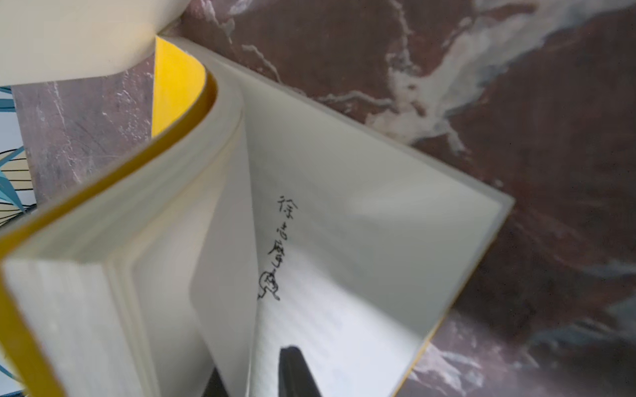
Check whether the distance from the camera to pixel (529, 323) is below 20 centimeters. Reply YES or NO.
YES
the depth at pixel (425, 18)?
8.8 centimeters
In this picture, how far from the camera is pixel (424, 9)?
8.8 centimeters
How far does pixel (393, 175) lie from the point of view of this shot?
10.3 centimeters
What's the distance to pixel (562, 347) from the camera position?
9.3 centimeters
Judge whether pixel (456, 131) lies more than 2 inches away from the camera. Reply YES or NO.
YES
